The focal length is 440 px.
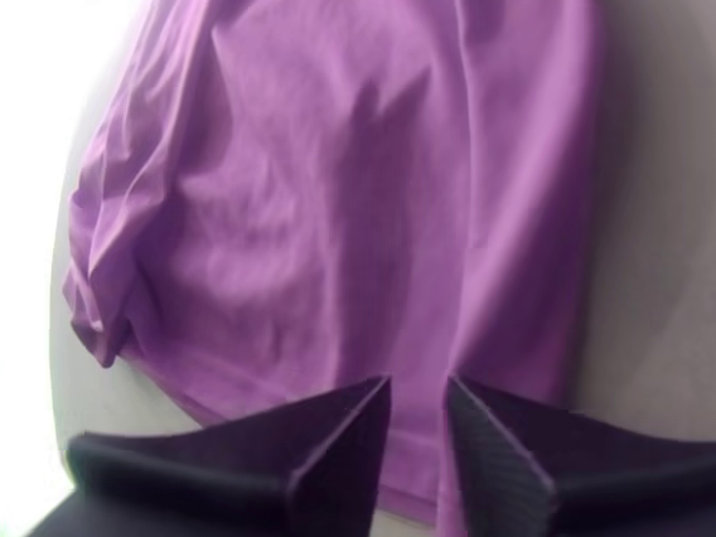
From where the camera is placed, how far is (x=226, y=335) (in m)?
0.198

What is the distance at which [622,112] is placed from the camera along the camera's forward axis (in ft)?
0.339

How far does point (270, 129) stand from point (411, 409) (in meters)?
0.125

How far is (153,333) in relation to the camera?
0.222 m

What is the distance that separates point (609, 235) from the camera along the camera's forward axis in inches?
4.18

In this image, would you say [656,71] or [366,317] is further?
[366,317]

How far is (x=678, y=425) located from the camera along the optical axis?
9.1 cm

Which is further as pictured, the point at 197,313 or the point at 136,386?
the point at 136,386

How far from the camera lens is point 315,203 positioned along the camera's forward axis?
0.161 m

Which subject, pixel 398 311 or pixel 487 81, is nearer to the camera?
pixel 487 81

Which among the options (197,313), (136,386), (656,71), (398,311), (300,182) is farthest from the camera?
(136,386)

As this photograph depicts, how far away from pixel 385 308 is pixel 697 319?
0.099m

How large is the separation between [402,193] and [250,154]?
0.270 feet

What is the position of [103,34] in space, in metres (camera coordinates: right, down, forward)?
(-0.283, -0.247, 0.360)

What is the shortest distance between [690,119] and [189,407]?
0.245 metres

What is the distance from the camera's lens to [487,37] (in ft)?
0.389

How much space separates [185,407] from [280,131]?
0.147 metres

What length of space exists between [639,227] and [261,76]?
0.525ft

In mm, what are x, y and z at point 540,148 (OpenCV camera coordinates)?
(49, -33, 109)

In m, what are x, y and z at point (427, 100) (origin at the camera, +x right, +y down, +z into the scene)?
(0.022, -0.057, 0.138)

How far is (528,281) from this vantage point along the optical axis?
11.2 centimetres

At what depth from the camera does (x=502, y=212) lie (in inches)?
4.55

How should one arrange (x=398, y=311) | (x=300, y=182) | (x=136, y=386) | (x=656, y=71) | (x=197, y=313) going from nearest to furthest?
(x=656, y=71), (x=398, y=311), (x=300, y=182), (x=197, y=313), (x=136, y=386)
